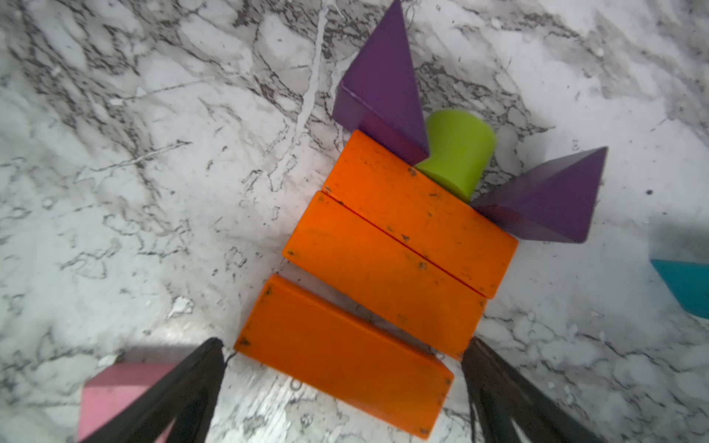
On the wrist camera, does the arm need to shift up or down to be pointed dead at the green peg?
Up

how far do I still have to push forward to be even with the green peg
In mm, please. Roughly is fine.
47 millimeters

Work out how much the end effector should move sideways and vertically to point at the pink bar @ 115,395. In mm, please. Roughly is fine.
84 millimeters left / 5 millimeters down

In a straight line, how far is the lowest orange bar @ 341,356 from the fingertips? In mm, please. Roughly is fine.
6 millimeters

